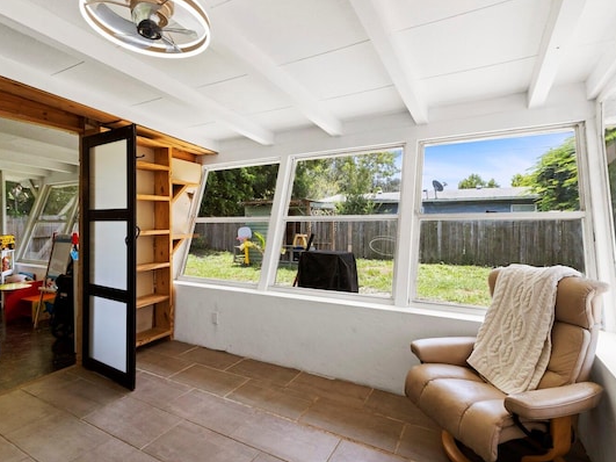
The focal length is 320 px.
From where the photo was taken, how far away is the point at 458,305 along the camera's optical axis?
8.34 feet

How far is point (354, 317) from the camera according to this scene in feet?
8.84

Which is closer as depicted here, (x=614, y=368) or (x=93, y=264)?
(x=614, y=368)

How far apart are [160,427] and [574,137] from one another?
352 cm

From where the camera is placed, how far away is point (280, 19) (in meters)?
1.64

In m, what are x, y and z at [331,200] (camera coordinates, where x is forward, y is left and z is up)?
(3.27, -0.24, 0.32)

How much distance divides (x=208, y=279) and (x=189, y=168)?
4.40 ft

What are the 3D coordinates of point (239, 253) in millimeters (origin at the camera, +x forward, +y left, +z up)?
(3724, 788, -258)

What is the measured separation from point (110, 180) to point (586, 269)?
379 centimetres

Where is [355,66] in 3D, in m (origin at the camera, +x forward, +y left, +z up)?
(2.11, -0.31, 1.08)

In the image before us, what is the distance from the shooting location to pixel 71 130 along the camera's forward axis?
2.88 m

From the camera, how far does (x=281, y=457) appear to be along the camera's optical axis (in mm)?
1826

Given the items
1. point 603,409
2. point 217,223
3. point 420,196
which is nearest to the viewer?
point 603,409

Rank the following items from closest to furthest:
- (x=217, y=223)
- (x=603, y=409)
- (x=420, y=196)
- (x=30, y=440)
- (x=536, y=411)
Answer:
(x=536, y=411) → (x=603, y=409) → (x=30, y=440) → (x=420, y=196) → (x=217, y=223)

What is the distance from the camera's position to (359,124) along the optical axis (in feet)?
9.99

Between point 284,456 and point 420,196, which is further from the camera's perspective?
point 420,196

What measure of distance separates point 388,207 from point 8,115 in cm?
308

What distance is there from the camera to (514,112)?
2.44 metres

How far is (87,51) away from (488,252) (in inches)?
119

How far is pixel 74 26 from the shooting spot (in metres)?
1.72

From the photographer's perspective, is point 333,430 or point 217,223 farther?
point 217,223

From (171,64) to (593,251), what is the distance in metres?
3.13

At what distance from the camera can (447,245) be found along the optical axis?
2689 mm
